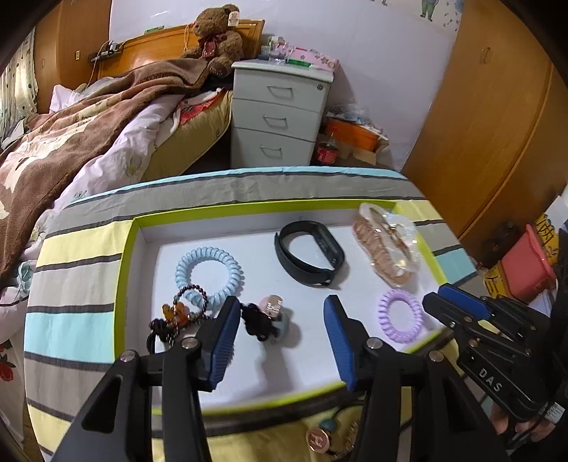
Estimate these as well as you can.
I want to know how far the green-rimmed tray at column 124, row 269 is from the camera. Report lengths in inches. Just the number.
5.2
Find the depth of the surface at column 433, row 118. Report lengths in inches. Just the number.
33.1
The surface at column 336, row 372: more than 10 inches from the lens or not?
No.
Need the farther of the surface at column 459, row 269 and the surface at column 146, row 113 from the camera.
surface at column 146, row 113
which is deeper the surface at column 234, row 91 or the surface at column 294, row 224
surface at column 234, row 91
The surface at column 190, row 90 — depth in inches? Just the number.
25.8
For the log: distance between the green-rimmed tray at column 124, row 269 and the surface at column 336, row 372 in inches? Just the number.
6.9
Between the surface at column 234, row 91 and the surface at column 433, row 118, what's the distance in inches? Just the number.
41.5
